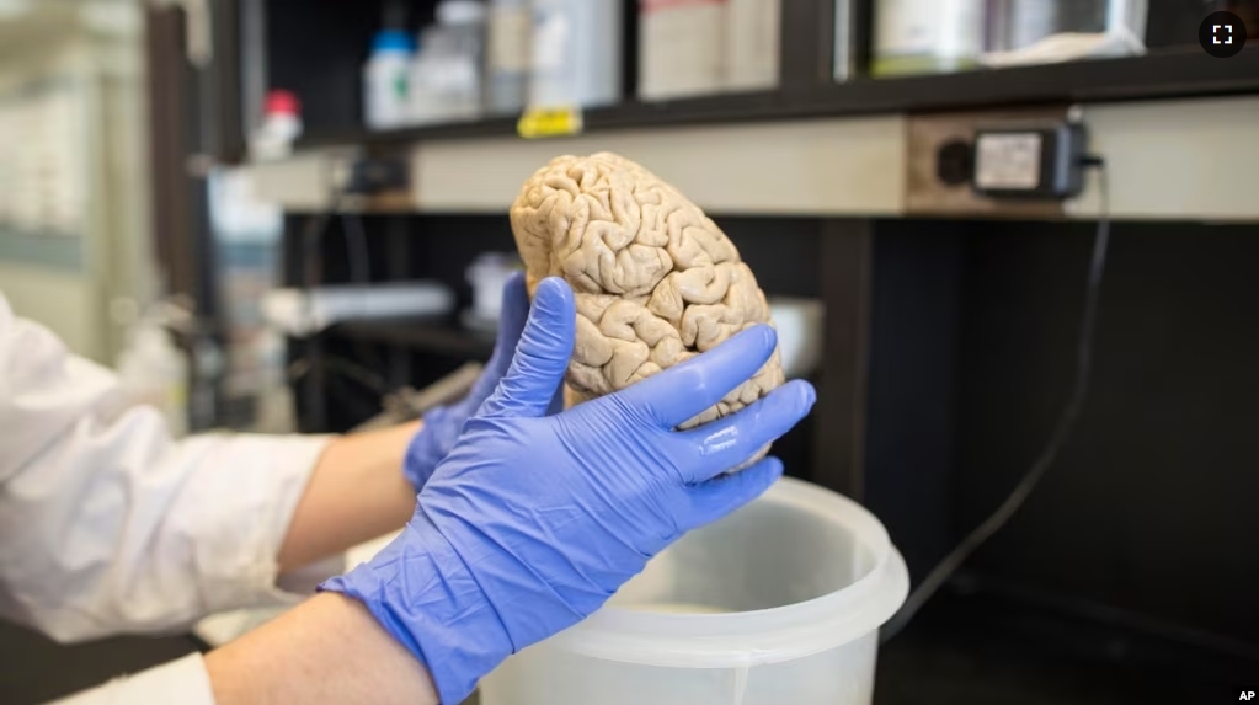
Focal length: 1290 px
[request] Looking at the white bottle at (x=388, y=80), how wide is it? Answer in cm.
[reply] 6.3 centimetres
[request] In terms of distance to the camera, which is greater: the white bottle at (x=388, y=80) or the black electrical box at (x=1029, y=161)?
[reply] The white bottle
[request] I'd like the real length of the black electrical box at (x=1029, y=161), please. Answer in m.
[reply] 0.087 metres
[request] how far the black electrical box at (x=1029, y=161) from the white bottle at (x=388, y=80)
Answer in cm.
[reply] 98.9 centimetres
